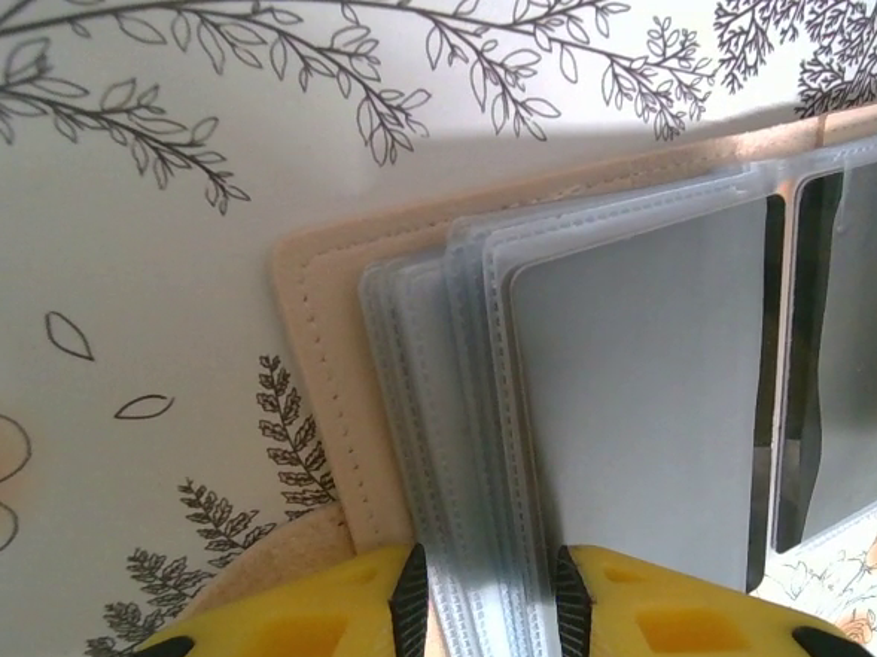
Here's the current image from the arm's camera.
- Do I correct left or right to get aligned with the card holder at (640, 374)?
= right
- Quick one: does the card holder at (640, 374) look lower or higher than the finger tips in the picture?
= higher
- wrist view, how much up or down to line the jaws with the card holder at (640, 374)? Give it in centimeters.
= up: 2.8
